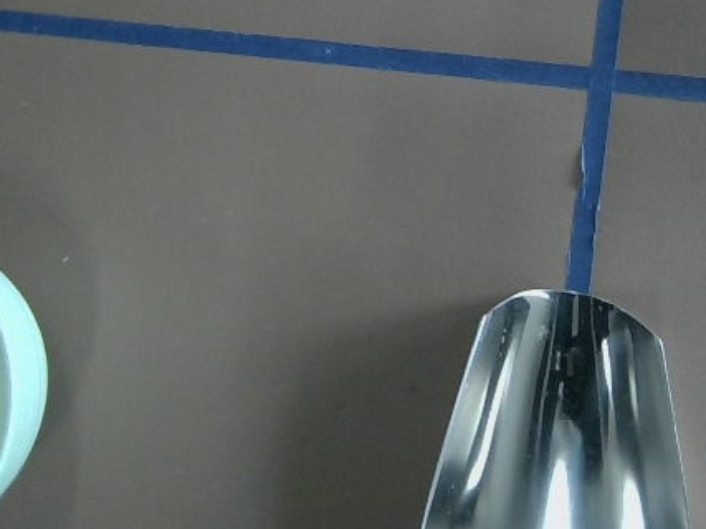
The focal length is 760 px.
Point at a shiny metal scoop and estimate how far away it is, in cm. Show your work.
Pixel: (558, 486)
Endpoints: (445, 438), (675, 438)
Span in pixels = 675 - 445 = 230 px
Real span ≈ 8.7 cm
Distance from the camera = focal length × real span / span in pixels = 760 × 8.7 / 230 = 28.7 cm
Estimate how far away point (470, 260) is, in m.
0.319
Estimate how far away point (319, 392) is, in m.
0.321
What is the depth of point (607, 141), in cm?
31.6
